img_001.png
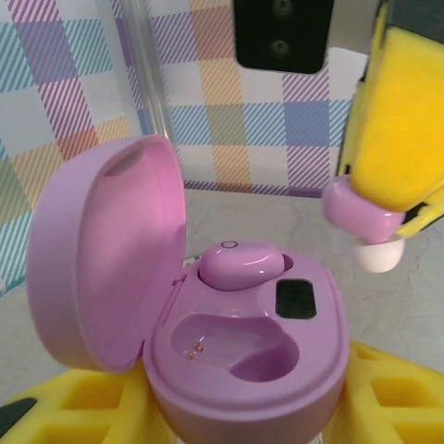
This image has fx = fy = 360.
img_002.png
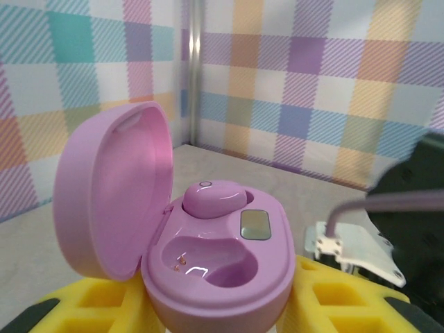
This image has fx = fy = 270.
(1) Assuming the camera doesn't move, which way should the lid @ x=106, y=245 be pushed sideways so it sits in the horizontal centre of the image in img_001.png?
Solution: Right.
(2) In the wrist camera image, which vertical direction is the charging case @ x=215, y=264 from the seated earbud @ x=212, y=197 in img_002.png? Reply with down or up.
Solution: Down.
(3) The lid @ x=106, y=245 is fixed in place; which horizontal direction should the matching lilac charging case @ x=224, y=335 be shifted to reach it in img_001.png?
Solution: Left.
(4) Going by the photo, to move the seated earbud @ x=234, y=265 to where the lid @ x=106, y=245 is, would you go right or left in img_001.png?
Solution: Left.
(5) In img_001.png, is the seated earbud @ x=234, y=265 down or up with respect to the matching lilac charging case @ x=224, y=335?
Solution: Up.
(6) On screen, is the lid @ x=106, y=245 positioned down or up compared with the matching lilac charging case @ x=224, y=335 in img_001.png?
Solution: Up.
